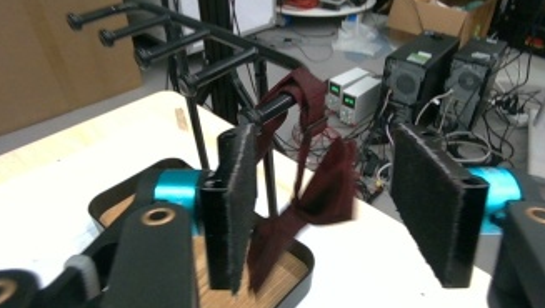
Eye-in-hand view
- Measure the straight-line distance from point (x=32, y=107) to the rack seen at (x=187, y=40). Reply in plain English.
- Going straight from point (x=32, y=107) to the rack seen at (x=187, y=40) covers 174.8 cm.
- Point (x=512, y=55) is how far from point (x=424, y=149)? Reply in plain English.
- The Euclidean distance from point (x=424, y=149) to point (x=512, y=55) measures 266.0 cm.
- How far is point (x=432, y=197) from where the picture was taken? Reply in plain English.
- Point (x=432, y=197) is at a depth of 8.0 cm.
- Judging from the image, how far is point (x=432, y=197) from point (x=452, y=275)? Reply in plain English.
- In the real scene, point (x=432, y=197) and point (x=452, y=275) are separated by 1.7 cm, point to point.
- depth of the rack seen at (x=187, y=40)
Reply in plain English.
- The z-distance from the camera to the rack seen at (x=187, y=40) is 22.5 cm.
- Distance of point (x=164, y=250) from the lens? Reply in plain English.
- The camera is separated from point (x=164, y=250) by 6.0 cm.
- distance from camera to point (x=32, y=107)? Reply in plain English.
- Measured from the camera, point (x=32, y=107) is 164.1 cm away.
